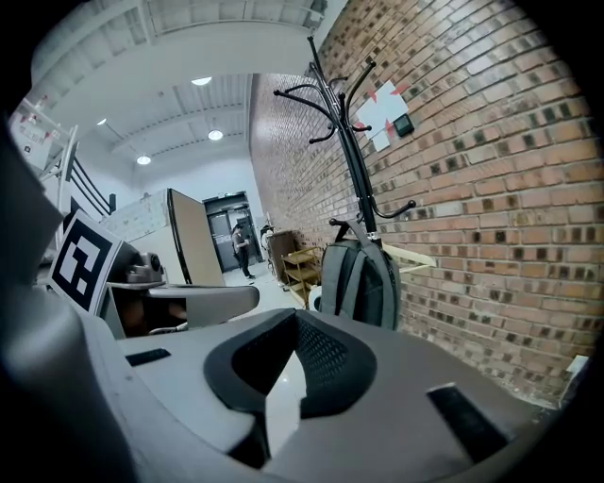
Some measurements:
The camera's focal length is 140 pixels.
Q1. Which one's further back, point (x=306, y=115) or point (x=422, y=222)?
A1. Point (x=306, y=115) is the more distant one.

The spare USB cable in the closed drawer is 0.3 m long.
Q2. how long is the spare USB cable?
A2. 0.3 m

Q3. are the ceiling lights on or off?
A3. The ceiling lights are on.

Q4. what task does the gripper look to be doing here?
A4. Probably hanging up or fetching a backpack

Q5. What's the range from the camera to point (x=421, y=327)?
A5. The camera is 62.4 centimetres from point (x=421, y=327).

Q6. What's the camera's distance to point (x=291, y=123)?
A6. The depth is 143.4 centimetres.

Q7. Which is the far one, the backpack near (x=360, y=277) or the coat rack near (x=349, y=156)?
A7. The coat rack is further.

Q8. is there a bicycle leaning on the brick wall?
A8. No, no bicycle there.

